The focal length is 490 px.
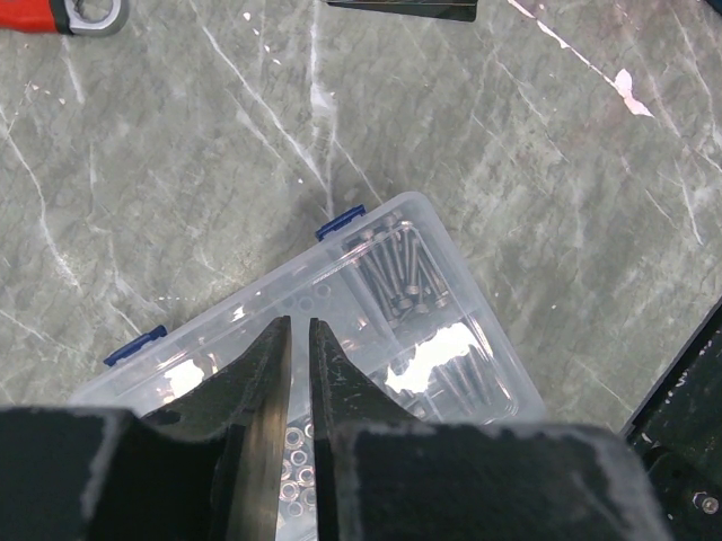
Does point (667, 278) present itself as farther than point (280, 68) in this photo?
Yes

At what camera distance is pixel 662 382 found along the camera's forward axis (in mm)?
309

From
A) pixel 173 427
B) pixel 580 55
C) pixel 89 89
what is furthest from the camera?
pixel 580 55

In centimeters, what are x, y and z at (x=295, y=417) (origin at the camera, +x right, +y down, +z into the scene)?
(-3.6, 7.9, 25.9)

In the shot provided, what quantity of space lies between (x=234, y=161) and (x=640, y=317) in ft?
0.842

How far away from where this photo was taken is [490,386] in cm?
26.0

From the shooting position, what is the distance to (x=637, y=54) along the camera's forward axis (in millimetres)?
298

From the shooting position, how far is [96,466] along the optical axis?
30 millimetres

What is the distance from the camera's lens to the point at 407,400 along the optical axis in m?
0.265

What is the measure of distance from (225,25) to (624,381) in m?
0.312

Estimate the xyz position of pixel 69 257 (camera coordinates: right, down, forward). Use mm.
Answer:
(-162, -7, 256)

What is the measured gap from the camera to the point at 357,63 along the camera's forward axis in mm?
274

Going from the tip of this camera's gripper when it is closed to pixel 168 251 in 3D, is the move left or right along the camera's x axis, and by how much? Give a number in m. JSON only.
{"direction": "left", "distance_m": 0.089}

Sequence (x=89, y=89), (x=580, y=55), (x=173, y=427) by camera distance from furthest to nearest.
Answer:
(x=580, y=55) > (x=89, y=89) > (x=173, y=427)

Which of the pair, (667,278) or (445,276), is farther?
(667,278)

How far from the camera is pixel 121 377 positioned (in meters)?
0.222

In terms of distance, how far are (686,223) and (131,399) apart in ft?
1.074

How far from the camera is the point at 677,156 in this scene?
304mm

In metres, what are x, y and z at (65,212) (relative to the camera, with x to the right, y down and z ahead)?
(-0.163, -0.032, 0.255)

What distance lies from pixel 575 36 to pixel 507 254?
13.2 centimetres

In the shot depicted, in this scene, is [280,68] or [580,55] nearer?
[280,68]

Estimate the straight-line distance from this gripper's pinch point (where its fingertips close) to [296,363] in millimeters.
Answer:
118

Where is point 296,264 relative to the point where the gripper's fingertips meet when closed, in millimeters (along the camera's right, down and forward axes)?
(-14, -21, 90)

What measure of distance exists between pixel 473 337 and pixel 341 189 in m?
0.108

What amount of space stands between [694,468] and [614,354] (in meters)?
0.083

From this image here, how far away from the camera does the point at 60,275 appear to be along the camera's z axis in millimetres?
256

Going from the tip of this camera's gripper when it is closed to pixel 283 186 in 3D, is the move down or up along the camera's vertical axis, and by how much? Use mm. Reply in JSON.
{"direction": "up", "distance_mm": 66}
